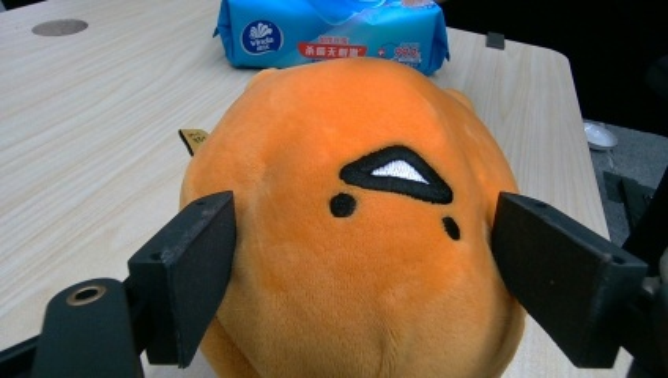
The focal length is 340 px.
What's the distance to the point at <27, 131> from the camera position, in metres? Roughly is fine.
That's 0.23m.
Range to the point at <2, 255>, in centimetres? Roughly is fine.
Its depth is about 17cm.
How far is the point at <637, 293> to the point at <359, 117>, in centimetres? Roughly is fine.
That's roughly 7cm.
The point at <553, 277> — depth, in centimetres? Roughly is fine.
About 7cm.
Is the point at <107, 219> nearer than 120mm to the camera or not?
No
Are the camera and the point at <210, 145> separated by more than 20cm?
No
